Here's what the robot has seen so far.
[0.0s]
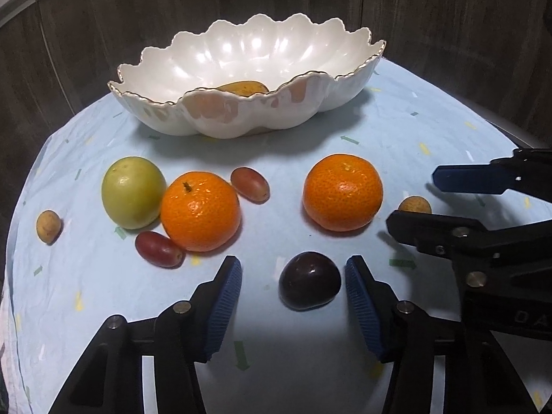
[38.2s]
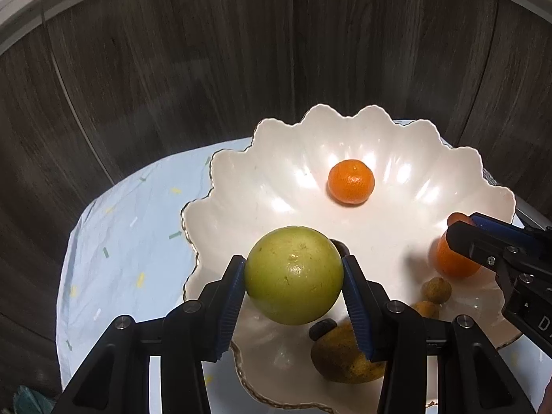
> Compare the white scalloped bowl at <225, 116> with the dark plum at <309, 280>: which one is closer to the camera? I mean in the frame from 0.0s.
The dark plum
